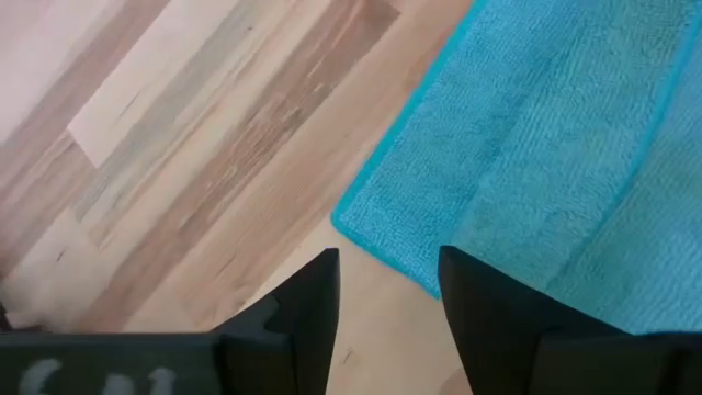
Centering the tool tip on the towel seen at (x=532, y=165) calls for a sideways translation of 67 millimetres right.
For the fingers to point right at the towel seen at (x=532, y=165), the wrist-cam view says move up.
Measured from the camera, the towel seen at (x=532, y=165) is 153 millimetres away.
